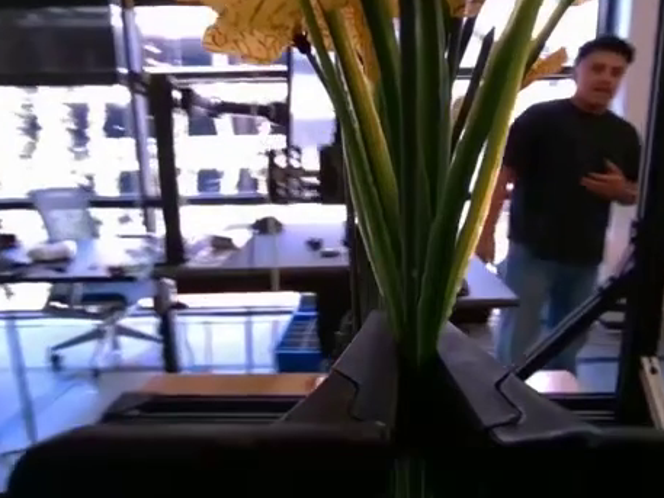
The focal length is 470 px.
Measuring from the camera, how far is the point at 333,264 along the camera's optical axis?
0.975m

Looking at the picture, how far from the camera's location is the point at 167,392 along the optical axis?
2.452ft

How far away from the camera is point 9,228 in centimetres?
247.3

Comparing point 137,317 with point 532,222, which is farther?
point 137,317

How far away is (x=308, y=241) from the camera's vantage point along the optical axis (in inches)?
45.46

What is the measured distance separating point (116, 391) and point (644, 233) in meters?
2.631

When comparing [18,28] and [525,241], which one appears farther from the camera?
[18,28]

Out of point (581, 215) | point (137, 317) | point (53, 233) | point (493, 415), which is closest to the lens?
point (493, 415)

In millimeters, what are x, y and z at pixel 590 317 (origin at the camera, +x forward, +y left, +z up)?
(582, -334, -88)

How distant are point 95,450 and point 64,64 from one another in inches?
149.97

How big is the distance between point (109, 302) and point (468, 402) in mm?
2982

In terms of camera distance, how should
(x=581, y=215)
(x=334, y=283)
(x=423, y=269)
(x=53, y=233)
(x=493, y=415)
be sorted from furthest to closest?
(x=53, y=233) → (x=581, y=215) → (x=334, y=283) → (x=423, y=269) → (x=493, y=415)

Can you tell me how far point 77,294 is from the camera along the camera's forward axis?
2.729 metres

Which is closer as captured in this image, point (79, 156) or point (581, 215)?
point (581, 215)

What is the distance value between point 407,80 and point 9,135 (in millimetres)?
3966

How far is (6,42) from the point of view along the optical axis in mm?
3184

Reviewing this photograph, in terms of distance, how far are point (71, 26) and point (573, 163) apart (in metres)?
3.178

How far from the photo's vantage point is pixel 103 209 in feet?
11.194

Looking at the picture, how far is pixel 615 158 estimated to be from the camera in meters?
1.414

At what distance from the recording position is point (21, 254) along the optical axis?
6.979 ft

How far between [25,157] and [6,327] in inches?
46.34

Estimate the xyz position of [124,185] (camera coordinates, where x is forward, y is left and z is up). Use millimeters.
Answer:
(3377, 1437, 445)

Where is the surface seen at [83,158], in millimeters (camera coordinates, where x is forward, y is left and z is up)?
(3344, 1696, 618)
